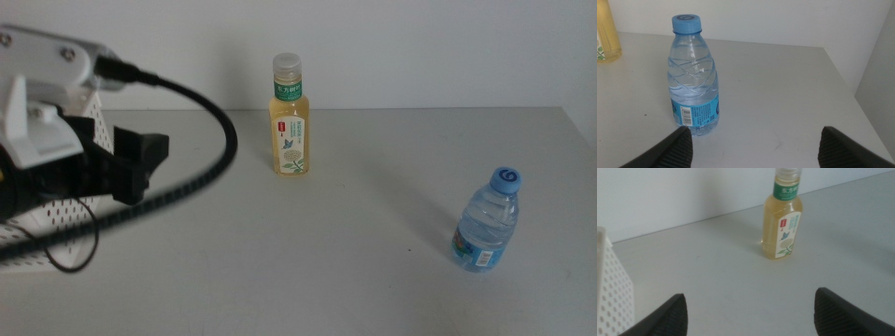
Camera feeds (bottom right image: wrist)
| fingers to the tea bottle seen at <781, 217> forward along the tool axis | 25 centimetres. |
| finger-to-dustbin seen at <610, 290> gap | 26 centimetres. |
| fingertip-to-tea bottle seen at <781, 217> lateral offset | Right by 6 centimetres. |
